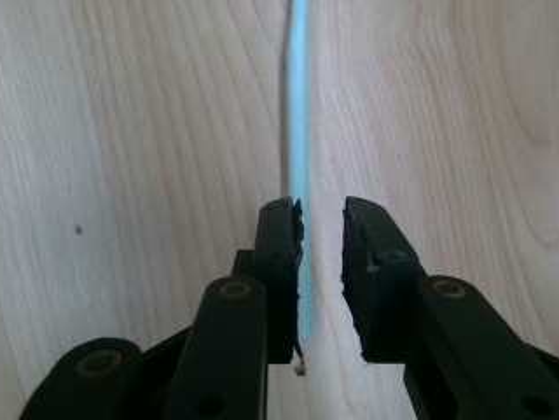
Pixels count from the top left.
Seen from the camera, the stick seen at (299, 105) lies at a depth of 5 inches.
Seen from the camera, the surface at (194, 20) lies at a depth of 5 inches.
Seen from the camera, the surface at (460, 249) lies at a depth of 6 inches.
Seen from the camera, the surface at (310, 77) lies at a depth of 5 inches.
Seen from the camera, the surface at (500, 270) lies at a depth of 6 inches.
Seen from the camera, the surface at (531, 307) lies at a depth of 6 inches.
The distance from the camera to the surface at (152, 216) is 5 inches.
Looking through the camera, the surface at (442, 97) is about 6 inches away.
